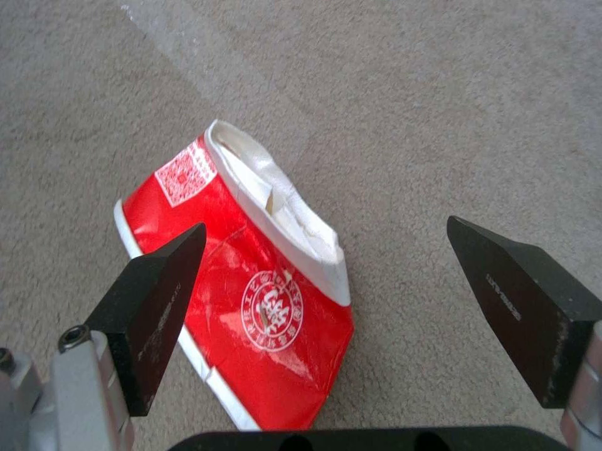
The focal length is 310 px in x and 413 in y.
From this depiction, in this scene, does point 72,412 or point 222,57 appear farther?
point 222,57

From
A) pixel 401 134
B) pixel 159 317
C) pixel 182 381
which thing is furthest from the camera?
pixel 401 134

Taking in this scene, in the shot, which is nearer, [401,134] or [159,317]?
[159,317]

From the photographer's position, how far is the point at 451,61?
282 mm

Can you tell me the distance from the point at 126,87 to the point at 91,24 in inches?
2.51

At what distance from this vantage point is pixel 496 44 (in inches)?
11.54

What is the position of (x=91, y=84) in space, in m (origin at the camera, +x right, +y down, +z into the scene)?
(-0.171, -0.086, 0.243)

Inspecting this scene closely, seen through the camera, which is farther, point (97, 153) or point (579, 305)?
point (97, 153)

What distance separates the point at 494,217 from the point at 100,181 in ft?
0.97

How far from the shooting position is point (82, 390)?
0.06m

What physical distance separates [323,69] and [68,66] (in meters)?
0.21

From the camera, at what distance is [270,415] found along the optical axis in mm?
159

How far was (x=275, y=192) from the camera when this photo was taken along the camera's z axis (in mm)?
162

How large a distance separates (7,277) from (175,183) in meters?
0.12

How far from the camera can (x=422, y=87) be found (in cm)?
26.9

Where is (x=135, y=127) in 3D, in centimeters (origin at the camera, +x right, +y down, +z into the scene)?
(-13.1, -5.8, 23.6)

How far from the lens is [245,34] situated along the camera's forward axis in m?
0.28

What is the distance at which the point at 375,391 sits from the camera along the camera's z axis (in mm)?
188

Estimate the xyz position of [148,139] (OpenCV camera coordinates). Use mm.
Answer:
(-119, -51, 233)

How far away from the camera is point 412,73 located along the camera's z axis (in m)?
0.27

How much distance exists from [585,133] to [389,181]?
186mm

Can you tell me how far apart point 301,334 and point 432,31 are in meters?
0.26

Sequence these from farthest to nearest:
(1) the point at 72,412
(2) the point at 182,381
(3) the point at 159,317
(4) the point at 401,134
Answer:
(4) the point at 401,134 > (2) the point at 182,381 > (3) the point at 159,317 > (1) the point at 72,412
